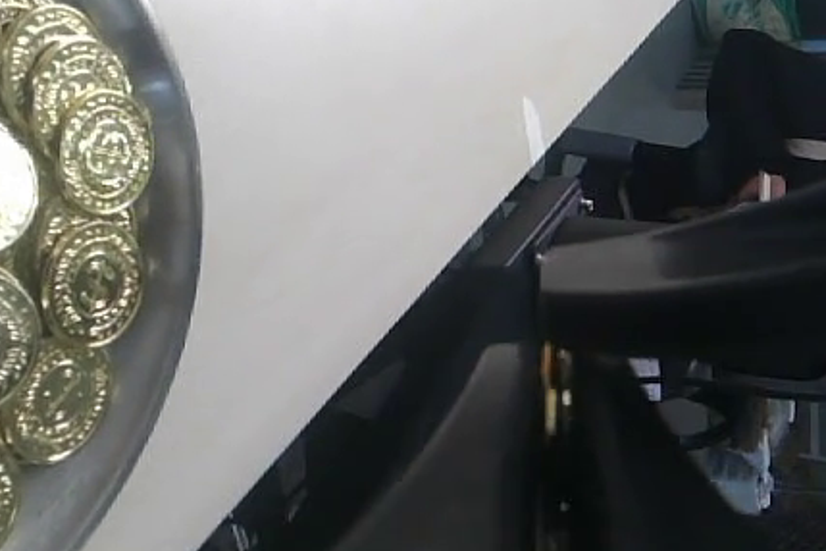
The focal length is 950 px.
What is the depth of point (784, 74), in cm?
170.0
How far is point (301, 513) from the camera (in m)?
0.374
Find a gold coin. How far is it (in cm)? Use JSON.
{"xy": [104, 155], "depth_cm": 25.4}
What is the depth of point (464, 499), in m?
0.080
